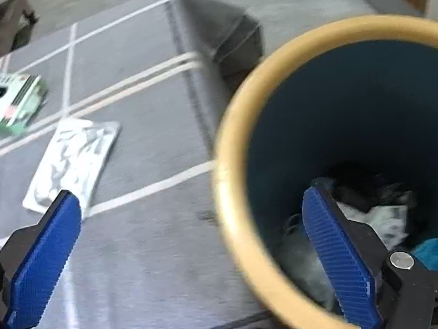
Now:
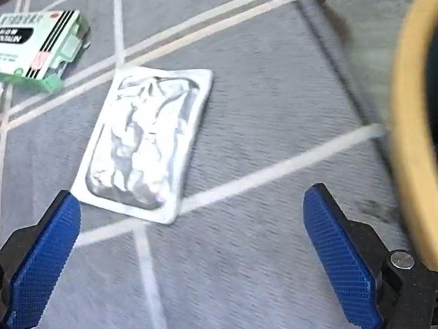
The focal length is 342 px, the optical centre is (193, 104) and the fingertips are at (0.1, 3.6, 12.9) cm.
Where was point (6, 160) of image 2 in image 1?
out of view
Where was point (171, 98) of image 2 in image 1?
[90, 141]
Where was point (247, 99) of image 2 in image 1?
[139, 142]
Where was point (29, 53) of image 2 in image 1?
[3, 106]
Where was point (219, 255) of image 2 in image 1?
[108, 243]
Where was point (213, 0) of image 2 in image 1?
[131, 70]
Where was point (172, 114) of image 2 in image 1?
[89, 152]
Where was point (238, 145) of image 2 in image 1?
[129, 172]
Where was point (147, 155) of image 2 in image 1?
[70, 178]
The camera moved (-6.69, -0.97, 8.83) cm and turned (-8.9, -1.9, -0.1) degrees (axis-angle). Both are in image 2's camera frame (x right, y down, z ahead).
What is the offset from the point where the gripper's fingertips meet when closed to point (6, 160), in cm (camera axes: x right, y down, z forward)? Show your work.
In image 1: out of view, so can't triangulate
Depth: about 23.4 cm
Right of the camera: about -14.5 cm
Down from the camera: about 4.4 cm
Offset = (right, down, depth) - fingertips = (-14.5, 4.4, 23.4) - (0.1, 3.6, 12.9) = (-14.6, 0.8, 10.5) cm
Between the fingers? no
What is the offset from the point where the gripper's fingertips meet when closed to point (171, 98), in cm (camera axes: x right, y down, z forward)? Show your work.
In image 1: (90, 141)
Lens distortion: too large to triangulate
Depth: about 20.4 cm
Right of the camera = (x - centre x) * depth / focal length = (171 - 193) * 20.4 / 342 = -1.3 cm
Down from the camera = (y - centre y) * depth / focal length = (98 - 104) * 20.4 / 342 = -0.4 cm
Offset = (right, down, depth) - fingertips = (-1.3, -0.4, 20.4) - (0.1, 3.6, 12.9) = (-1.4, -4.0, 7.5) cm
Between the fingers? no
